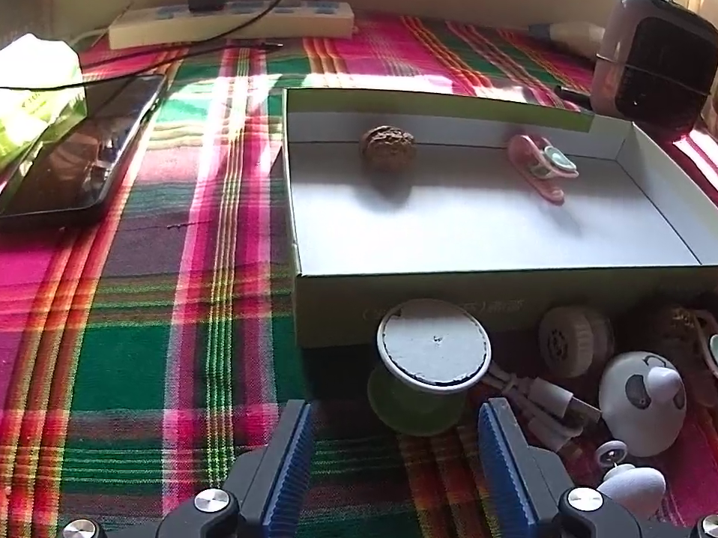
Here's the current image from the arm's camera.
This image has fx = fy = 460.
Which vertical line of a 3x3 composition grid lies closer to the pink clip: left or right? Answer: Right.
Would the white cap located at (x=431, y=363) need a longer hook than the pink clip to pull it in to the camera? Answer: No.
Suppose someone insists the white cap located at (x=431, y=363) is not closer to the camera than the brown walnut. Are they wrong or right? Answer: Wrong.
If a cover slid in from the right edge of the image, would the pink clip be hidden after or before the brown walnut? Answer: Before.
